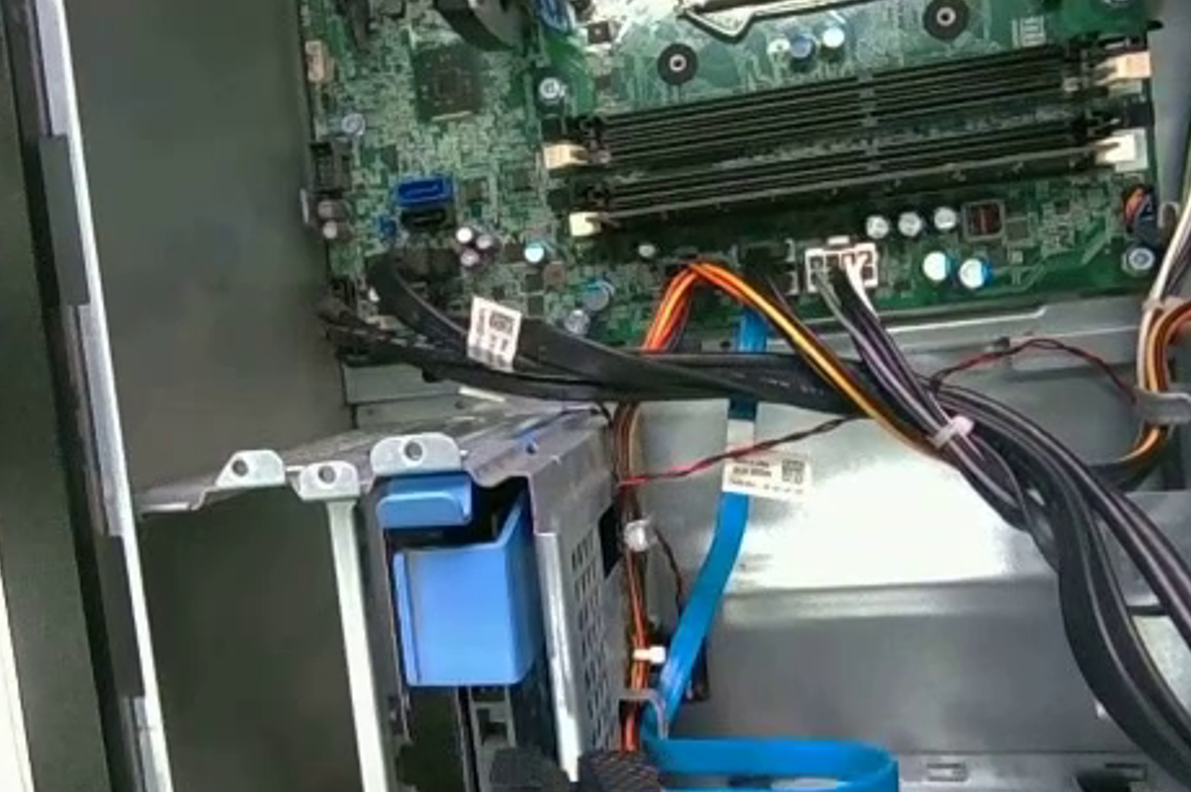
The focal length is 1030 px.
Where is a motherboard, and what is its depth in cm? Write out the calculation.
Location: (783, 24)
Edge pixels: (304, 55), (1145, 55)
Apparent size = 1145 - 304 = 841 px
Actual size ≈ 24.2 cm
Distance from the camera = focal length * actual size / apparent size = 1030 * 24.2 / 841 = 29.6 cm
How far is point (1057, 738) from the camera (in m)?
0.314
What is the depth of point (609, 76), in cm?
31.1
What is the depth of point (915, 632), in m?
0.322
